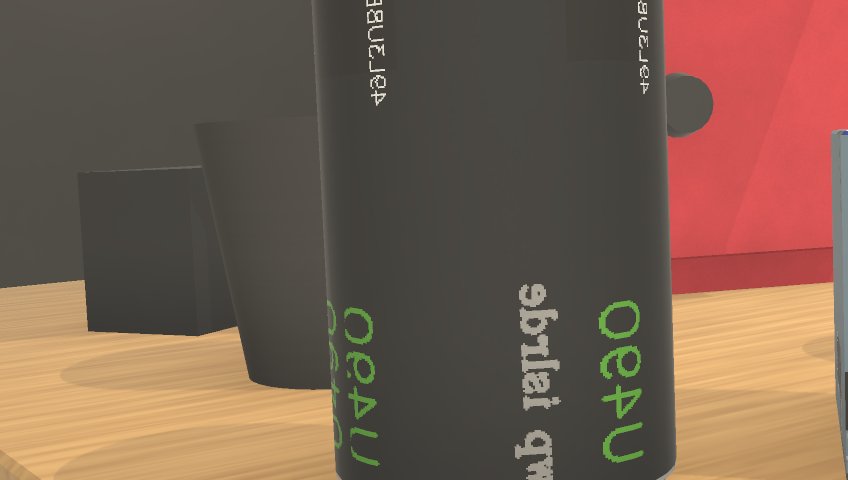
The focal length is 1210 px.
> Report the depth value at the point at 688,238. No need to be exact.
Along the camera's viewing axis, the point at 688,238 is 54 centimeters out.
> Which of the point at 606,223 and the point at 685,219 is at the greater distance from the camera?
Comparing how far the point at 606,223 and the point at 685,219 are from the camera, the farther is the point at 685,219.
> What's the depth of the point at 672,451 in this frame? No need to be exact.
The distance between the camera and the point at 672,451 comes out to 25 centimeters.
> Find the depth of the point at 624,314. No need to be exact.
The distance from the camera to the point at 624,314 is 23 centimeters.
